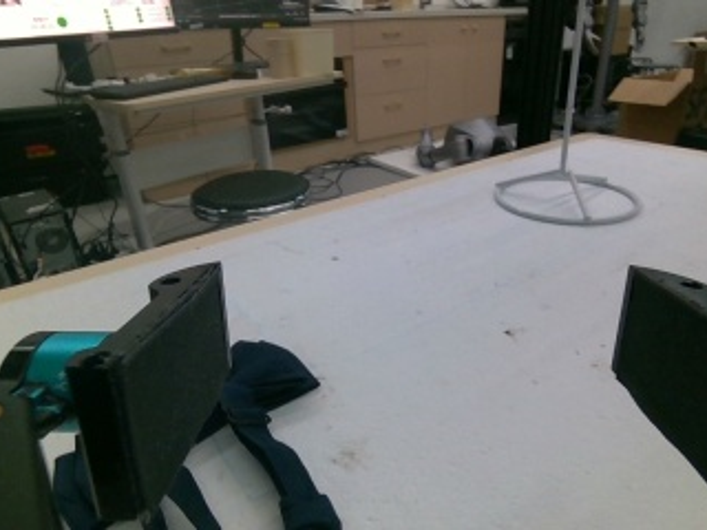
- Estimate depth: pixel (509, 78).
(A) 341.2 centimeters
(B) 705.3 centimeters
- A
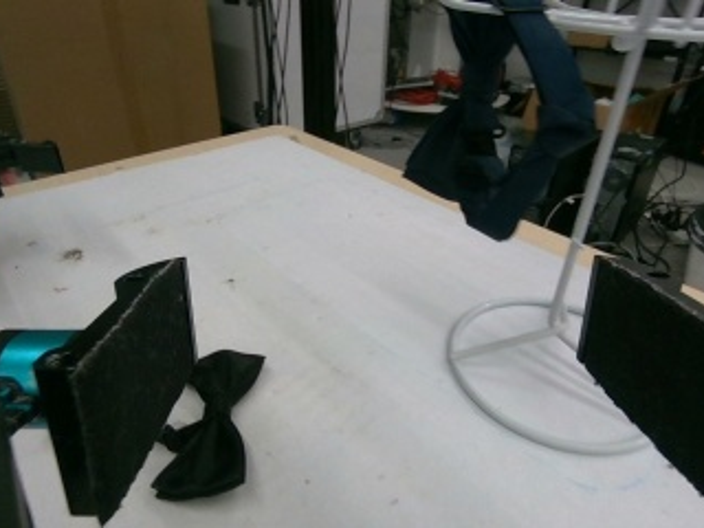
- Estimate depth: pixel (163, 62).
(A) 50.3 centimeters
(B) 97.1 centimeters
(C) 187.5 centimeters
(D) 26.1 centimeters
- C
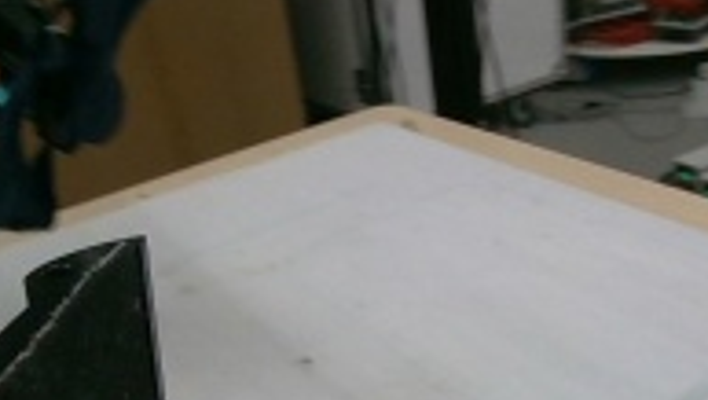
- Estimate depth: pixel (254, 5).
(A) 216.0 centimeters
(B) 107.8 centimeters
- A
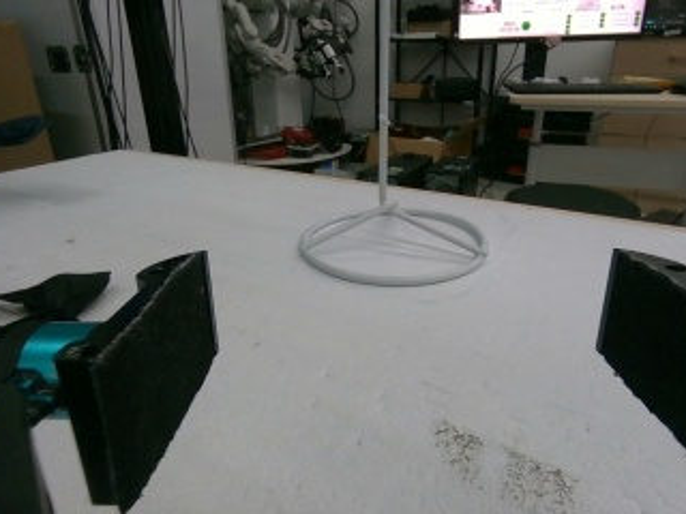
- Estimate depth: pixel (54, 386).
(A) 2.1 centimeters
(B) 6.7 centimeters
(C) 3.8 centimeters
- B
